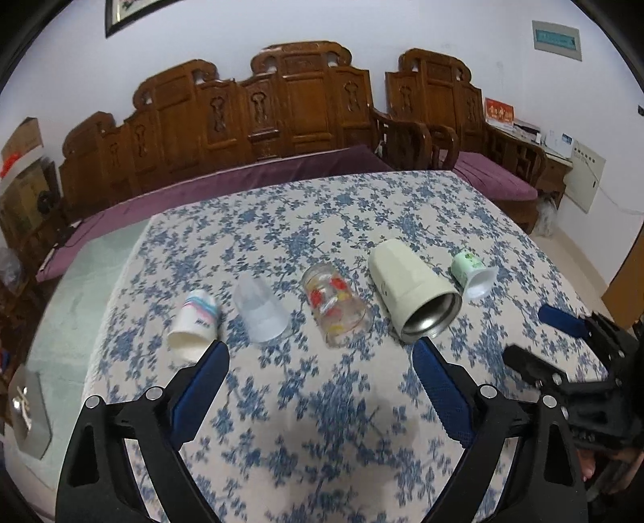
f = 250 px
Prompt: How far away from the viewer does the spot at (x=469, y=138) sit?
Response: 120.1 cm from the camera.

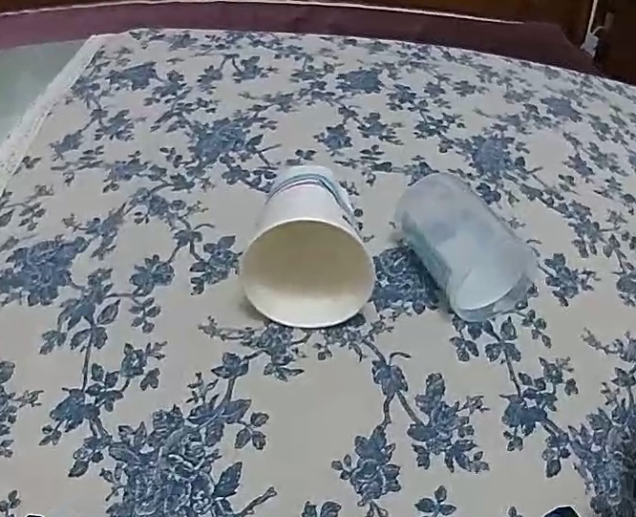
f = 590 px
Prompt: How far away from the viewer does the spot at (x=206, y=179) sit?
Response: 43.5 cm from the camera.

